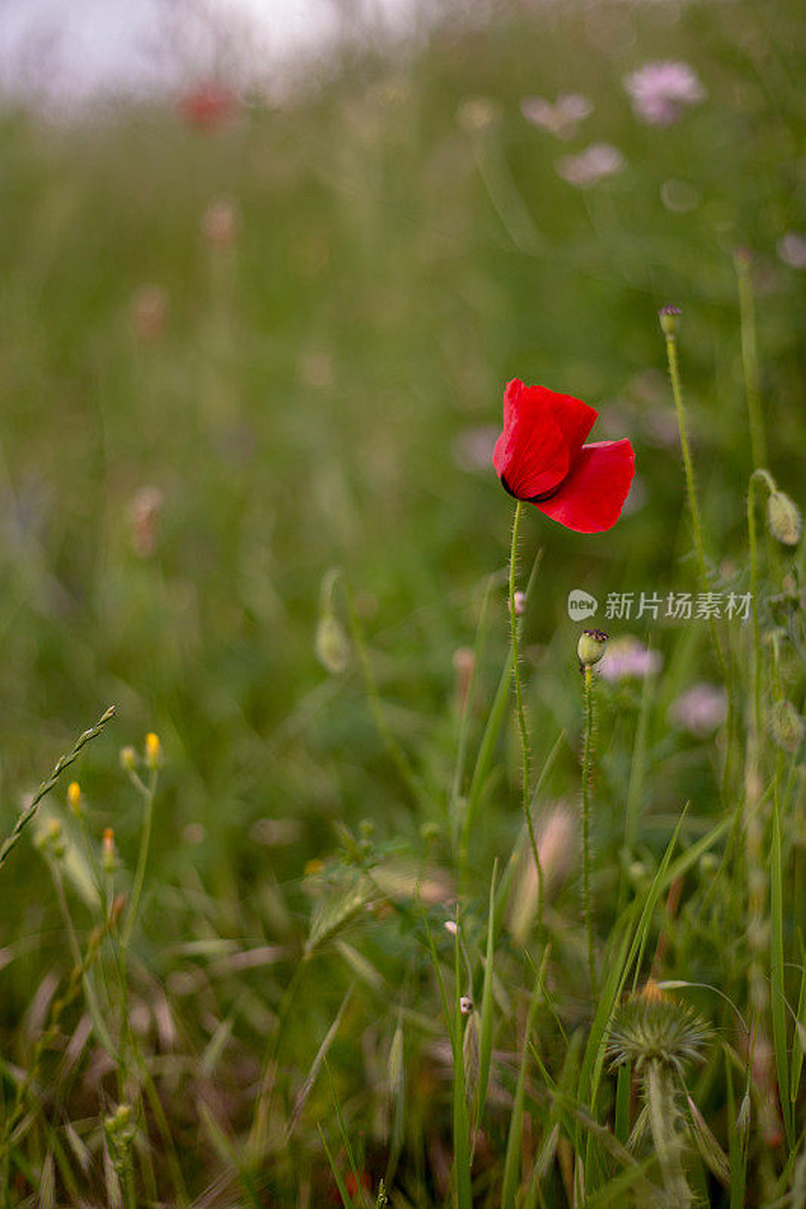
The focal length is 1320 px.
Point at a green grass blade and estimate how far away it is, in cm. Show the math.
Pixel: (779, 975)
Opposite edges: (773, 803), (791, 1144)
Span in the image = sqrt((791 - 773)**2 + (1144 - 803)**2) = 341 px
True span ~ 13.3 cm
Depth = focal length * true span / span in the image = 1320 * 13.3 / 341 = 51.5 cm
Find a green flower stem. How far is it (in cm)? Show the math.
Pixel: (697, 541)
Opposite edges: (666, 333), (725, 795)
Span in the image = sqrt((725 - 666)**2 + (795 - 333)**2) = 466 px
True span ~ 19.1 cm
Depth = focal length * true span / span in the image = 1320 * 19.1 / 466 = 54.1 cm
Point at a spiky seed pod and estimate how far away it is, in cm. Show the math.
Pixel: (657, 1032)
Opposite edges: (611, 1031), (709, 1034)
Span in the image = sqrt((709 - 611)**2 + (1034 - 1031)**2) = 98 px
True span ~ 3.6 cm
Depth = focal length * true span / span in the image = 1320 * 3.6 / 98 = 48.5 cm
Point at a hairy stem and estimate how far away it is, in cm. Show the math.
Pixel: (519, 709)
Opposite edges: (516, 504), (540, 930)
Span in the image = sqrt((540 - 516)**2 + (930 - 504)**2) = 427 px
True span ~ 16.4 cm
Depth = focal length * true span / span in the image = 1320 * 16.4 / 427 = 50.7 cm
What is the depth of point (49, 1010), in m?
0.695
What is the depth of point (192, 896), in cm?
75.6
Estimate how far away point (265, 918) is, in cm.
75.6
